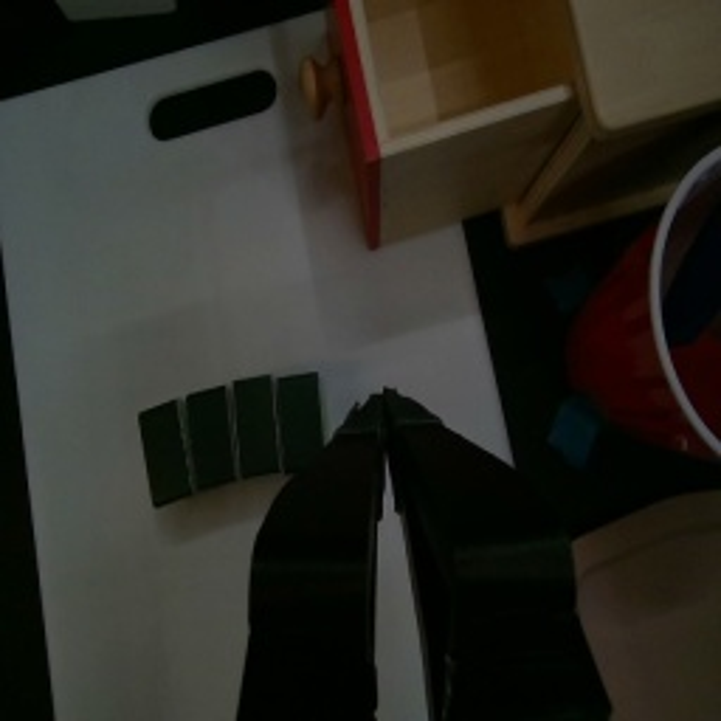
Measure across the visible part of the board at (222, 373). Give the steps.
Actual size ≈ 27.6 cm
Edge pixels: (21, 397), (486, 343)
Size in the image = √((486 - 21)² + (397 - 343)²) = 468 px
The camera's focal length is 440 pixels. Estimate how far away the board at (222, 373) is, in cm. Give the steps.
Distance from the camera = focal length × actual size / size in the image = 440 × 27.6 / 468 = 25.9 cm
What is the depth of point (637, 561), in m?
0.26
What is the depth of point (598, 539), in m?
0.25
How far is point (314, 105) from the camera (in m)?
0.22
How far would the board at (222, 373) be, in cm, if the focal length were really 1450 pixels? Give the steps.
Distance from the camera = focal length × actual size / size in the image = 1450 × 27.6 / 468 = 85.5 cm
